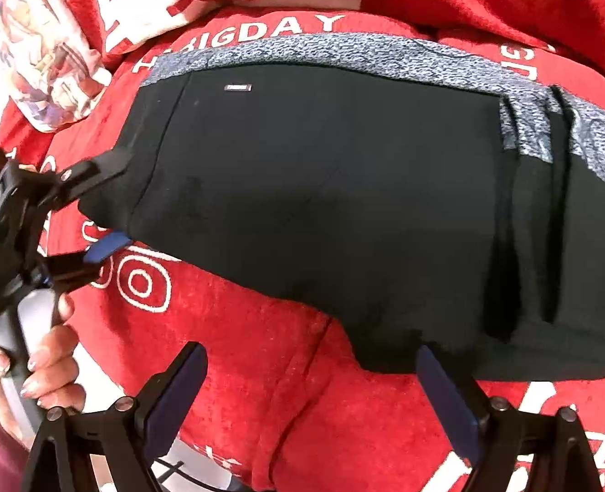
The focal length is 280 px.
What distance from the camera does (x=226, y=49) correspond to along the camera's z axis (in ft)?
0.592

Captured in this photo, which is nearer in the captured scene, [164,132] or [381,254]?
[381,254]

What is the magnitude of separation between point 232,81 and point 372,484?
1.036 ft

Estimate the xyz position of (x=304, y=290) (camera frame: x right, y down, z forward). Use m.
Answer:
(0.001, 0.026, 0.161)

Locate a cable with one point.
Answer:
(190, 478)

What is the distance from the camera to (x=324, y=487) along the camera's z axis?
15.9cm

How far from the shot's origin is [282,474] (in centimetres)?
18.1

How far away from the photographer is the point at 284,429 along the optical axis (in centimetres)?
17.9

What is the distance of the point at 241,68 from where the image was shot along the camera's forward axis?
18.4cm

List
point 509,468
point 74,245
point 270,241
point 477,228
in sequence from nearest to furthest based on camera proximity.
point 509,468
point 477,228
point 270,241
point 74,245

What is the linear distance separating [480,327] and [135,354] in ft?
0.972

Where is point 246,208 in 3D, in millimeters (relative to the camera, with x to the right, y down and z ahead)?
(-34, -23, 169)

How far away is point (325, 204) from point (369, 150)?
41mm

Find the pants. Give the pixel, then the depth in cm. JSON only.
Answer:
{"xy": [327, 195], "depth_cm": 15.6}

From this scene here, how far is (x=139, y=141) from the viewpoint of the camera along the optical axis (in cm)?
20.9

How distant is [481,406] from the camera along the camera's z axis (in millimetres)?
61

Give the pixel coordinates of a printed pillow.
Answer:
(44, 63)

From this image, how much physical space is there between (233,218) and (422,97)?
143 mm

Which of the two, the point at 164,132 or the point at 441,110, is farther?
the point at 164,132

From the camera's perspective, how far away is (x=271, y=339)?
187 mm
